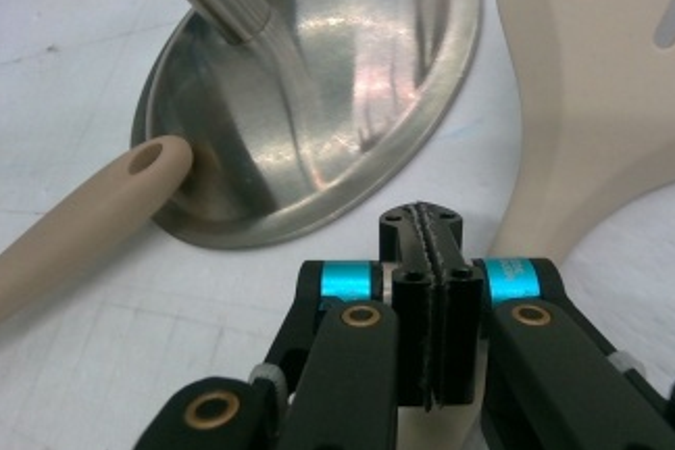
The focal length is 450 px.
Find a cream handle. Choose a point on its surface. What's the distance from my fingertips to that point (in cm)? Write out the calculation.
Where the fingertips would meet: pixel (407, 252), depth ≈ 11.2 cm
Cream handle: pixel (121, 196), depth ≈ 14.0 cm
Forward = object depth - fingertip depth = 14.0 - 11.2 = 2.8 cm
Right of the fingertips ≈ -8.6 cm
Down from the fingertips ≈ -1.6 cm
Total distance = √(forward² + right² + down²) = √(2.8² + (-8.6)² + (-1.6)²) = 9.2 cm
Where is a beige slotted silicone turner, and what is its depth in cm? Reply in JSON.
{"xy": [651, 109], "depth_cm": 8.9}
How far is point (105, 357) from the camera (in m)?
0.150
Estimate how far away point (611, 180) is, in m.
0.090
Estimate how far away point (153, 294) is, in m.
0.151
